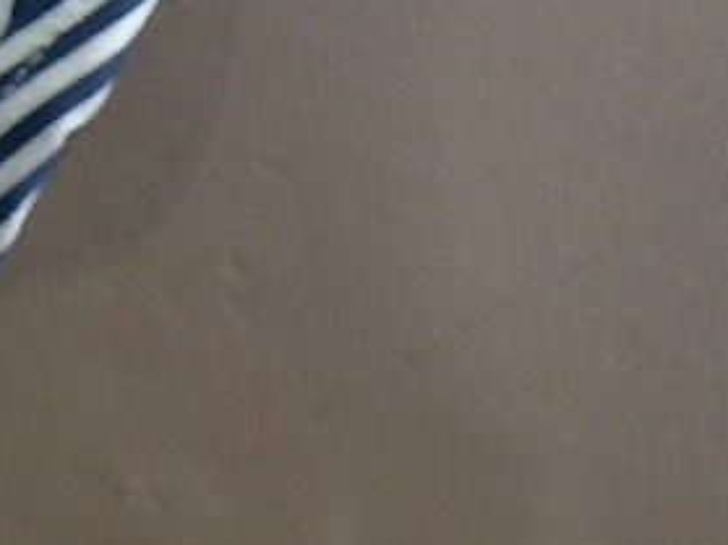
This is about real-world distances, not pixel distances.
Euclidean point [212, 89]–point [585, 382]: 2.9 inches
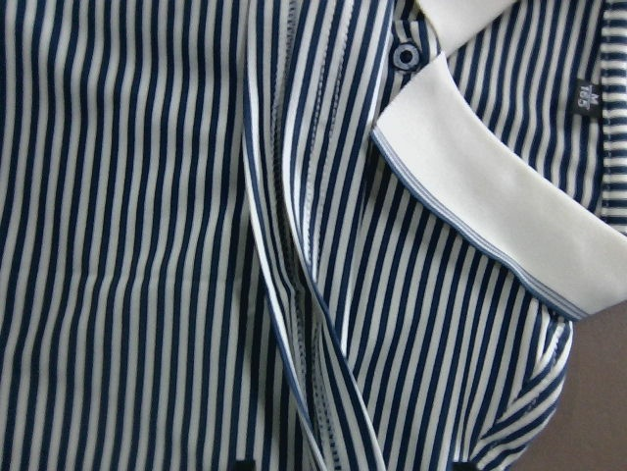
Euclidean point [359, 139]–point [84, 280]: 4.5 inches
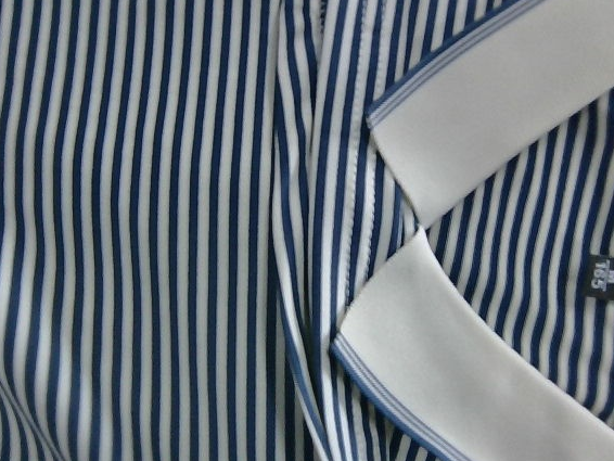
Euclidean point [124, 53]–point [221, 277]: 3.1 inches
